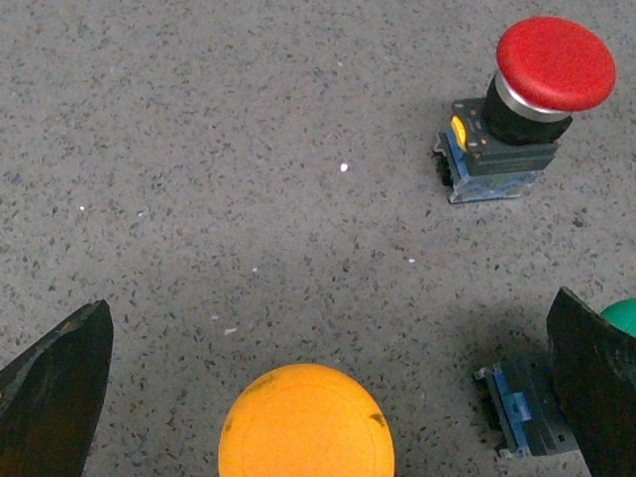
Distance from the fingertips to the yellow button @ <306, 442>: 33 mm.
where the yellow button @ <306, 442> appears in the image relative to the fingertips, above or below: Below.
